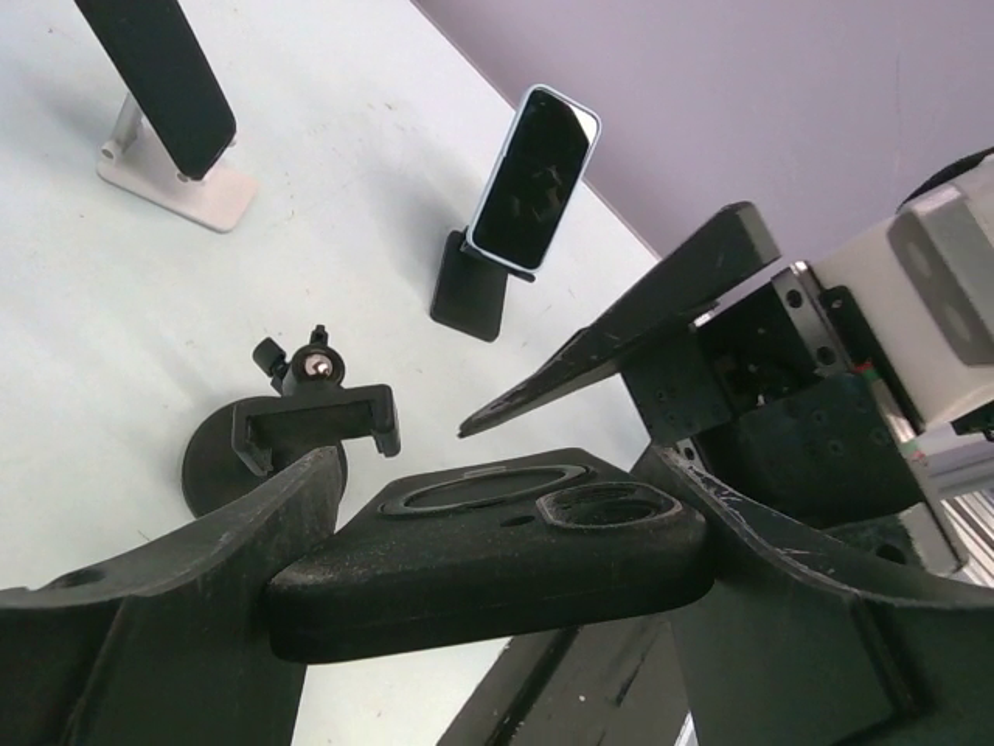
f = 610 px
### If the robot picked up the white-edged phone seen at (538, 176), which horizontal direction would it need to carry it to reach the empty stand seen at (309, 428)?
left

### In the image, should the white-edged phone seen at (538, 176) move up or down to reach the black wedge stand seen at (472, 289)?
down

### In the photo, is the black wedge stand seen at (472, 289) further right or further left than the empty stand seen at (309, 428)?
right

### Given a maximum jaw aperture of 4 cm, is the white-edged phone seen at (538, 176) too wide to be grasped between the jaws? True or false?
true

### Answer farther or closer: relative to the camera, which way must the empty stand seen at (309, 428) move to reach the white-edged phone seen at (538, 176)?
farther

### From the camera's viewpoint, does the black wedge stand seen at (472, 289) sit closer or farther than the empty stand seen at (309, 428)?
farther

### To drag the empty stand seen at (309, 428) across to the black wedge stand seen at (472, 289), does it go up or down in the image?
up

